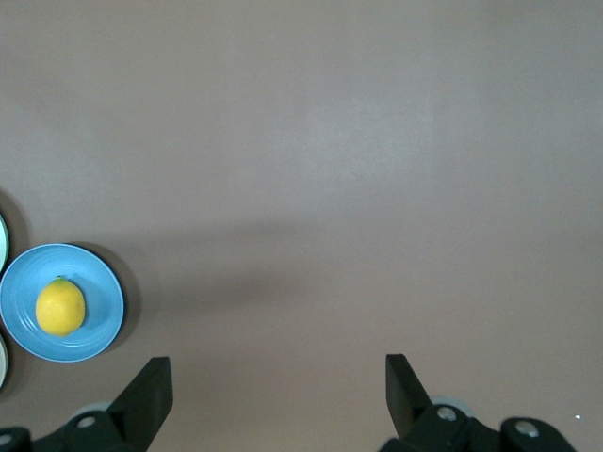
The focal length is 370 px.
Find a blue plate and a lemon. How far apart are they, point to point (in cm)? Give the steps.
Blue plate: pixel (103, 282), depth ≈ 59.0 cm
Lemon: pixel (61, 308), depth ≈ 54.3 cm
Difference in the image plane ≈ 4.9 cm
Depth difference = 59.0 − 54.3 = 4.7 cm
Total distance = √(difference in the image plane² + depth difference²) = √(4.9² + 4.7²) = 6.8 cm
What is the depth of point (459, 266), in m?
0.600
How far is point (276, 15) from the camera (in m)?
0.551
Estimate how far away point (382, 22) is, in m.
0.552
